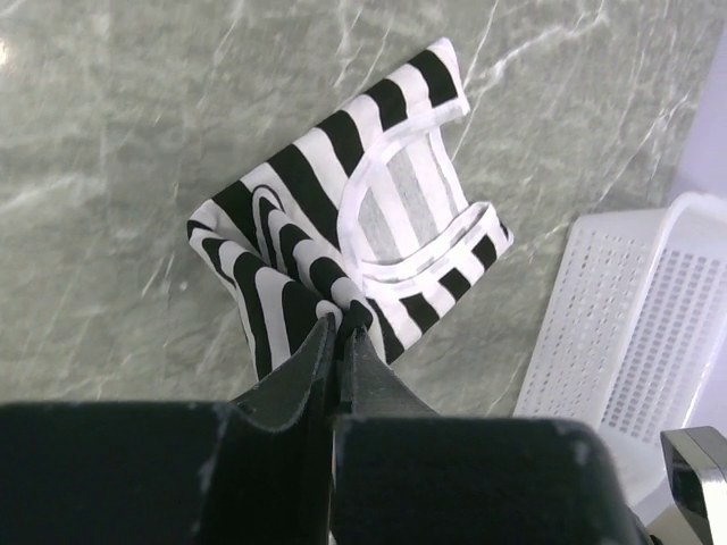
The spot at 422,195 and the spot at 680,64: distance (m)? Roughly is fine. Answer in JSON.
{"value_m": 0.39}
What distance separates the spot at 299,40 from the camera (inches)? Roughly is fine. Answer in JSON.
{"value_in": 10}
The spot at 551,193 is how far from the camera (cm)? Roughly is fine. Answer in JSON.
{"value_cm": 43}
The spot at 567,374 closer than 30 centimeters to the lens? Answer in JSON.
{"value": false}
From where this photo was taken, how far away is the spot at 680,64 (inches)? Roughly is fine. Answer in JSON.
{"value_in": 19}
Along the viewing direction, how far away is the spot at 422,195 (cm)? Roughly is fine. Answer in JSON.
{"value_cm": 33}
